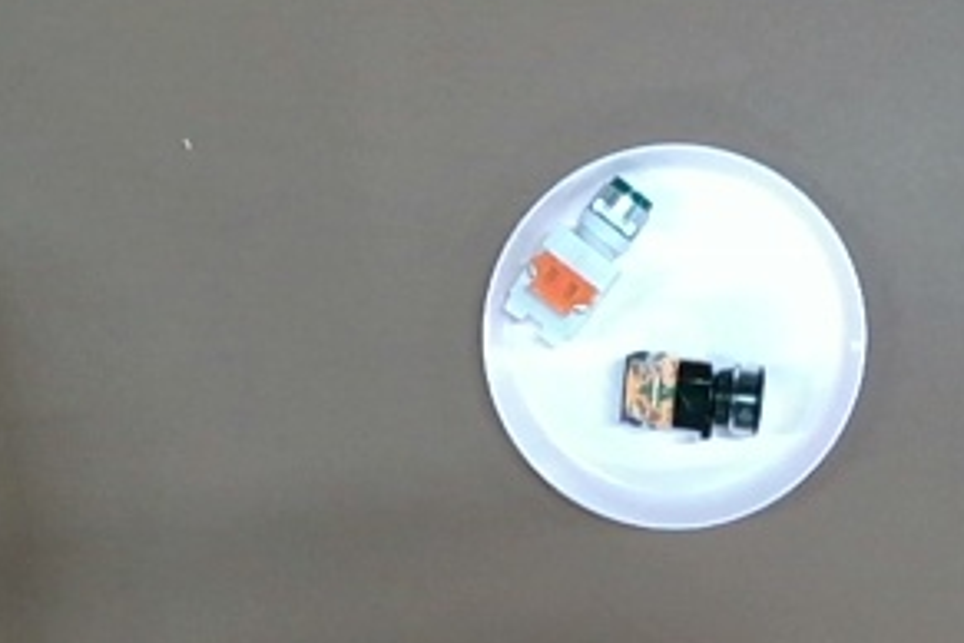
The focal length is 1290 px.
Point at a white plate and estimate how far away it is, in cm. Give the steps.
Pixel: (740, 273)
Opposite edges: (675, 144), (675, 528)
Apparent size = 528 - 144 = 384 px
True size ~ 18.5 cm
Distance from the camera = focal length * true size / apparent size = 1290 * 18.5 / 384 = 62.1 cm
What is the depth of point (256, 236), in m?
0.629
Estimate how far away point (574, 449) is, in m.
0.635
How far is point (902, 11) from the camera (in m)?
0.614
